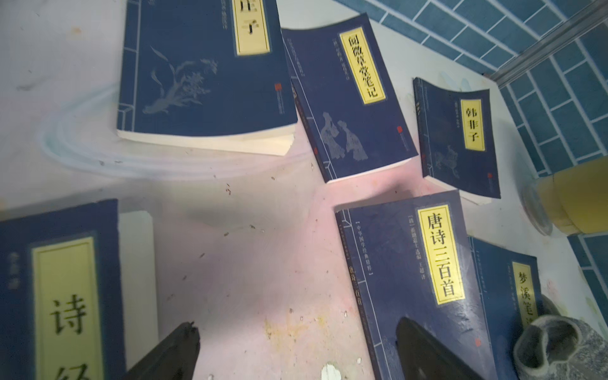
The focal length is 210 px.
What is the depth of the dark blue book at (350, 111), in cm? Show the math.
True size ≈ 17.9 cm
Opposite edges: (320, 28), (372, 170)
Size in the image = √((372 - 320)² + (170 - 28)²) = 151 px
Distance = focal length · true size / size in the image = 210 · 17.9 / 151 = 24.9 cm
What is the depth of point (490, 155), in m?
0.33
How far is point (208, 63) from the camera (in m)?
0.18
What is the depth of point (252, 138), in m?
0.17
